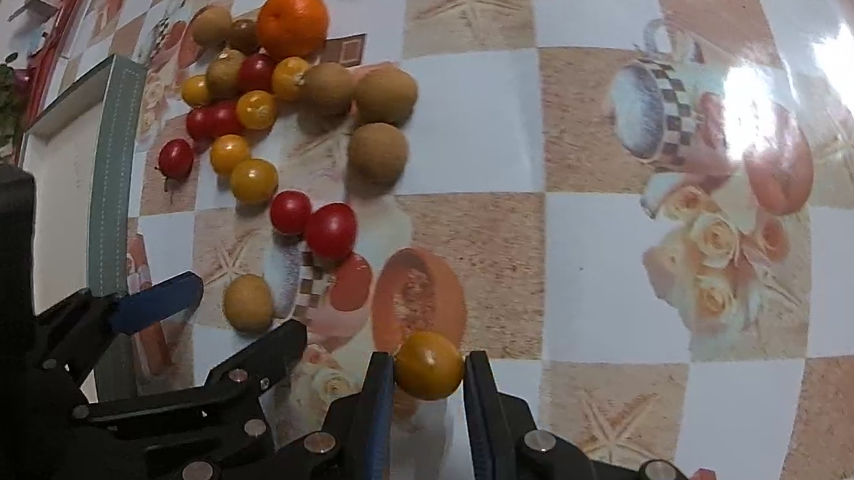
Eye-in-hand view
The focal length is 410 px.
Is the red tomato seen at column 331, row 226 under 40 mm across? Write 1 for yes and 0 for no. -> 1
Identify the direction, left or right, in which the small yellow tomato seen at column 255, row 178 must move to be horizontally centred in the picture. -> Right
